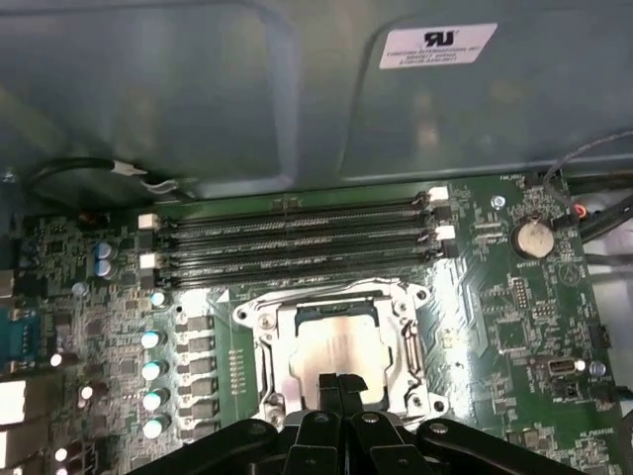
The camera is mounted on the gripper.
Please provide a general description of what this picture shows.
The picture shows a black gripper positioned over a green circuit board with various electronic components, mounted inside a grey metal enclosure.

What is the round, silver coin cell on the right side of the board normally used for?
Powering the clock and retaining settings.

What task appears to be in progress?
Computer hardware assembly or disassembly.

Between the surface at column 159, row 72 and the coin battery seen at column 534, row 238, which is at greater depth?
The coin battery seen at column 534, row 238.

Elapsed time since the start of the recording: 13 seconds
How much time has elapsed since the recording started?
13 seconds.

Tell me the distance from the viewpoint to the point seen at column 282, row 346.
About 193 mm.

